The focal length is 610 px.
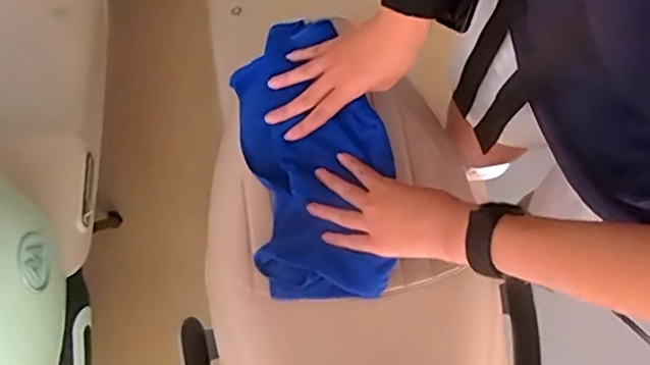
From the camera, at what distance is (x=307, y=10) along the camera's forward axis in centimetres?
109.5

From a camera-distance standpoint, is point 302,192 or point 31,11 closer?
point 302,192

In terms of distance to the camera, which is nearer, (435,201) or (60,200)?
(435,201)

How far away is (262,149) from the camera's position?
635 millimetres

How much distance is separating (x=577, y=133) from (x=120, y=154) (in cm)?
137.5

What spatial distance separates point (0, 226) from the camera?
0.817 m

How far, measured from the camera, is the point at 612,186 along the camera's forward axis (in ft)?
1.577

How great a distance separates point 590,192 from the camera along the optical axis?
50.7 centimetres

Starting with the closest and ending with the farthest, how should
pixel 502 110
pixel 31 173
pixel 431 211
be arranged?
1. pixel 431 211
2. pixel 502 110
3. pixel 31 173

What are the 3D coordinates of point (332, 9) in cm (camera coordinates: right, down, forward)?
(1.4, -31.1, 109.8)

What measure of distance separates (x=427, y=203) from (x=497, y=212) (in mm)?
65

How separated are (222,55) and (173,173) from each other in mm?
708

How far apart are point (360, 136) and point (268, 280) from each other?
0.551 ft

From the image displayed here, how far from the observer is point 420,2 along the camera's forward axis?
521 mm

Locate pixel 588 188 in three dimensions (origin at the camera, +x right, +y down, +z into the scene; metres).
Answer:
(0.218, 0.005, 0.506)

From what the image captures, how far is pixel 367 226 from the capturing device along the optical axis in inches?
21.76

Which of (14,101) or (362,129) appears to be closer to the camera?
(362,129)

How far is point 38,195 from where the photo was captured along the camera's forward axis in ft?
3.353

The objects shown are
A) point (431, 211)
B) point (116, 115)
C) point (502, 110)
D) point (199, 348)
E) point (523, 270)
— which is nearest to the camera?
point (523, 270)

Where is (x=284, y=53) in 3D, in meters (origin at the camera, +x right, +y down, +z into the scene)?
(-0.043, -0.137, 0.649)

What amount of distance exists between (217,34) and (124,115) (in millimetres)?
659

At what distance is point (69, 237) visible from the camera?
1021 millimetres

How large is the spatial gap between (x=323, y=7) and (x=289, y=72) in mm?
503
